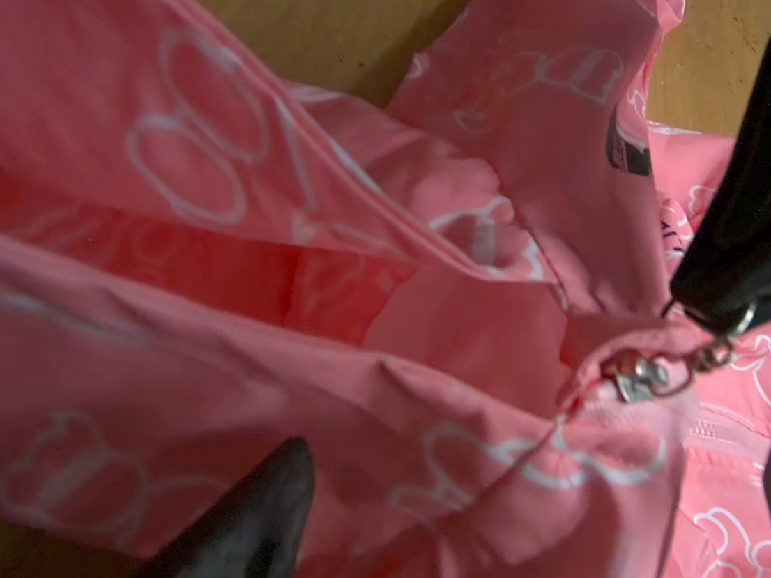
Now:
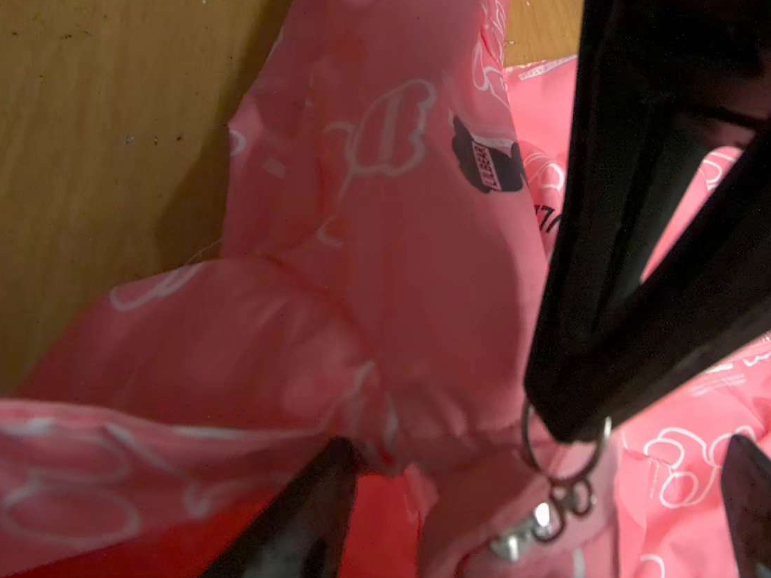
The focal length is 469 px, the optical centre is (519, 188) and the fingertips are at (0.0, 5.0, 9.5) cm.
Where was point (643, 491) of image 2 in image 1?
[694, 560]
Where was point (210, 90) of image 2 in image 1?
[394, 38]
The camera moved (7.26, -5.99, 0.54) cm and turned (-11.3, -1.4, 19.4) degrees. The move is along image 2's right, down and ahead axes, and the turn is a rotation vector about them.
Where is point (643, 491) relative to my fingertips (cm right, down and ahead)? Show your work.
In image 1: (694, 560)
Lens distortion: small
With the camera's turn undone = (694, 560) rotated by (11.3, 1.4, -19.4) degrees = (776, 363)
Parallax in x = 776 − 643 = 133 px
Pixels from centre = 776 − 519 = 257 px
Depth = (focal length × move right − pixels from centre × move ahead) / parallax = (469 × 7.26 − 257 × 0.54) / 133 = (3404.94 − 138.78) / 133 = 3266.16 / 133 = 24.6 cm
Right of the camera ≈ 6.5 cm
Down from the camera ≈ 15.0 cm
Offset = (right, down, depth) − fingertips = (6.5, 15.0, 24.6) − (0.0, 5.0, 9.5) = (6.5, 10.0, 15.1) cm
Would closing now pinch that exact spot? no
